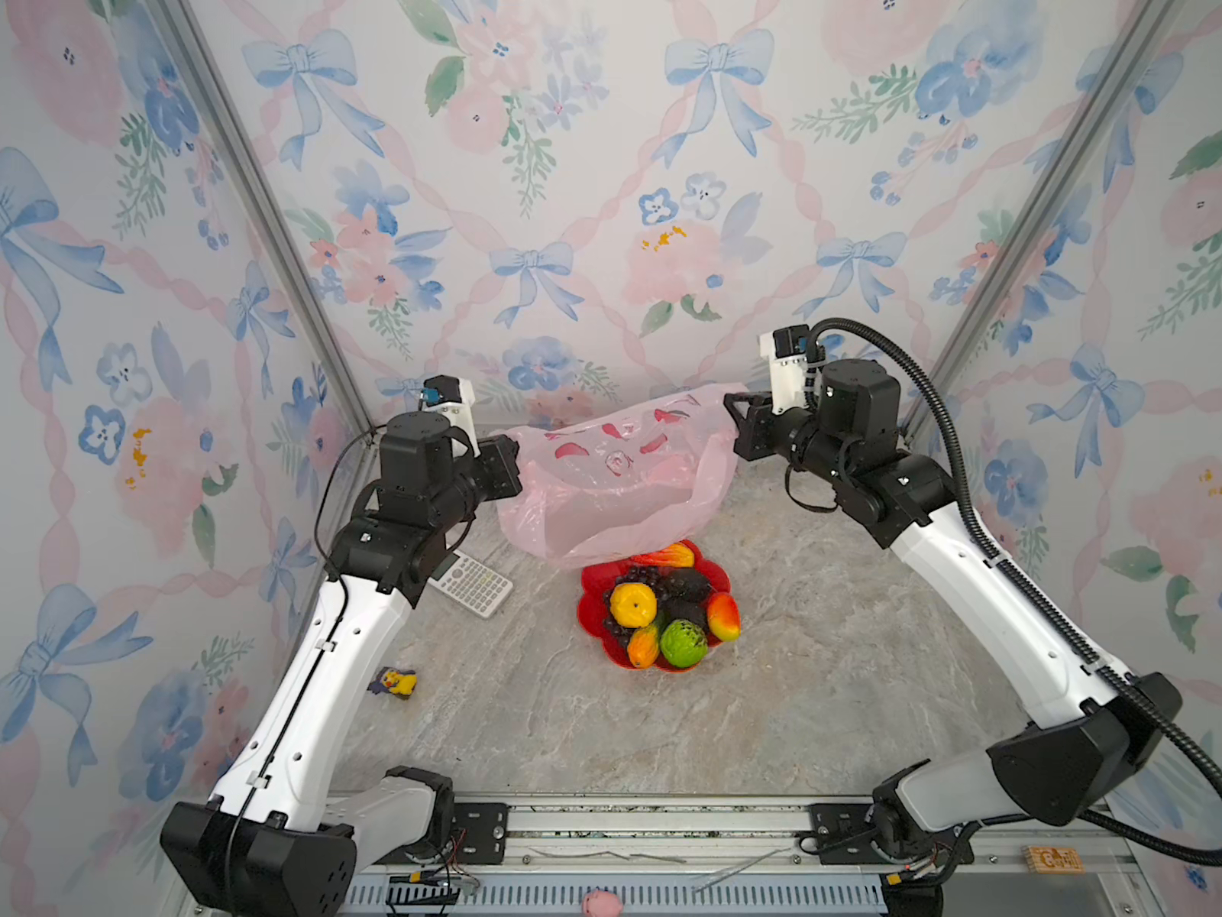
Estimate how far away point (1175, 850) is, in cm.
41.7
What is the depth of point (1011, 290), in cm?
98.5
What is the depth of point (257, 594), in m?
0.89
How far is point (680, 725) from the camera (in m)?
0.85
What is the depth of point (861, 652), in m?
0.93
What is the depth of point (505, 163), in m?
0.88
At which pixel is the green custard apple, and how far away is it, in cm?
(682, 643), 83.0 cm
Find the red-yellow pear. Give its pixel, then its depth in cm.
(723, 614), 88.0 cm
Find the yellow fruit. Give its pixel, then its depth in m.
(633, 604), 0.866 m
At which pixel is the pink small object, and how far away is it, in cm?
(597, 902), 69.1 cm
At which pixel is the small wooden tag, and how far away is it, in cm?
(1041, 859), 73.2 cm
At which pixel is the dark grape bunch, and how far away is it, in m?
(652, 575), 0.973 m
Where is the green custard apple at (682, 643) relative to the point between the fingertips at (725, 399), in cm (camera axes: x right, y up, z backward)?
-4.3, -33.9, -9.8
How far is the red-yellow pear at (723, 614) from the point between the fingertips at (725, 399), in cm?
34.3
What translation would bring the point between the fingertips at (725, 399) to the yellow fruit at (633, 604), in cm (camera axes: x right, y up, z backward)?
-11.2, -29.1, -13.5
